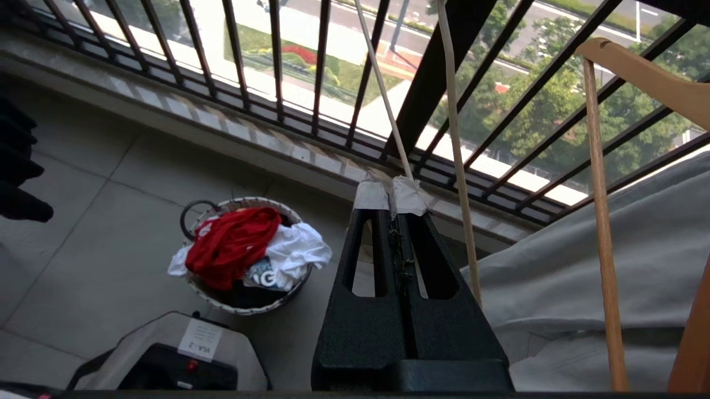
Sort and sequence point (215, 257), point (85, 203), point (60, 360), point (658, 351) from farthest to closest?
point (85, 203)
point (60, 360)
point (215, 257)
point (658, 351)

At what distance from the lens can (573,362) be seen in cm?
52.6

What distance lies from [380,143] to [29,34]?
1.342 m

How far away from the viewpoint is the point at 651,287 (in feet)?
1.416

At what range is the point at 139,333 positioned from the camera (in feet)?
3.426

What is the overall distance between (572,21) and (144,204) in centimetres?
150.9

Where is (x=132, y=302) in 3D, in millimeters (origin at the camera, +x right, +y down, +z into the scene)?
(-814, 381, 1303)

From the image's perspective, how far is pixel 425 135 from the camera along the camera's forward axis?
118.4 centimetres

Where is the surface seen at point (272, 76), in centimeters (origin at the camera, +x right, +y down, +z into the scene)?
(-26.5, -38.6, 114.4)

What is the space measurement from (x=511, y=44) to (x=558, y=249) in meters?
0.431

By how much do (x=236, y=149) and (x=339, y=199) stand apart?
45.3 centimetres

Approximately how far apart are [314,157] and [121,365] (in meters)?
0.856

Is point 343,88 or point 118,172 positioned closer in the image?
point 343,88

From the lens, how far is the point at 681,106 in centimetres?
24.2

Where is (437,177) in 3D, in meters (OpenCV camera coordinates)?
(0.287, -0.074, 1.279)

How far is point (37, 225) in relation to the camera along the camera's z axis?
134.5 cm

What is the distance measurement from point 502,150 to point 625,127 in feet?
1.033

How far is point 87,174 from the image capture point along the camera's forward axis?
1451 millimetres

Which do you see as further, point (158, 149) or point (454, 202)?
point (158, 149)

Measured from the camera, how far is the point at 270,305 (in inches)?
40.54

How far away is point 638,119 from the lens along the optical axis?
0.818m

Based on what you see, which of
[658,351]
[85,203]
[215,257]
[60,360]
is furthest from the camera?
[85,203]

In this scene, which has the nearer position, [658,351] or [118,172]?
[658,351]
